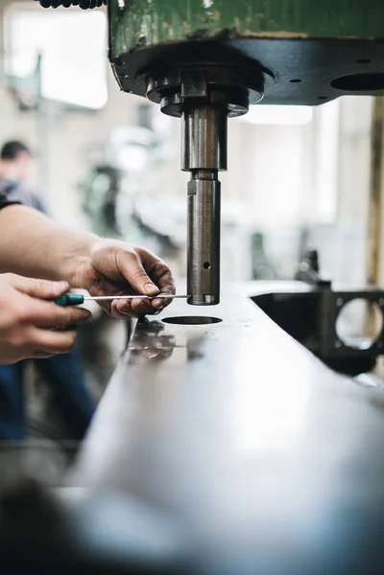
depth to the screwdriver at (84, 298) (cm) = 95
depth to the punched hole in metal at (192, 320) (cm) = 100
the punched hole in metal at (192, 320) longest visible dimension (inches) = 3
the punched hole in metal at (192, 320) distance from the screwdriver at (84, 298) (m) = 0.13
